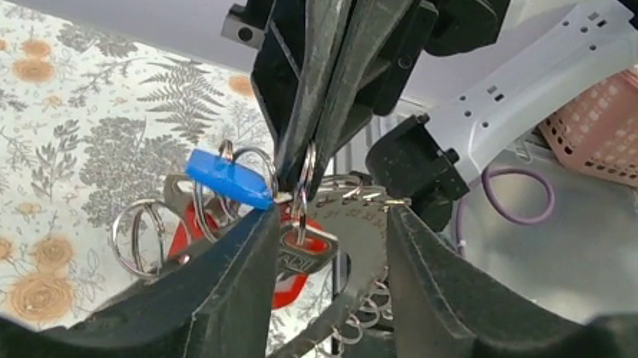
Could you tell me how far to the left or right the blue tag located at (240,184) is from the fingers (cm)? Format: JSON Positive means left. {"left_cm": 2.3}
